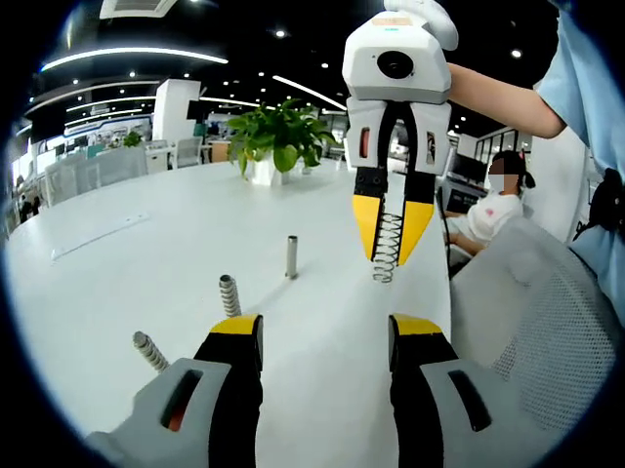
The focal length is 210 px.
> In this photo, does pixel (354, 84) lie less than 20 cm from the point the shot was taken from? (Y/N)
Y
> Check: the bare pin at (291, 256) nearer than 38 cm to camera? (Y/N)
Y
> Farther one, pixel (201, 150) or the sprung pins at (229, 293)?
That's pixel (201, 150).
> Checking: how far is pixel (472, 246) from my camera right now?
Looks like 72.8 cm.
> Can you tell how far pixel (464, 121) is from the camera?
That's 414.2 cm.
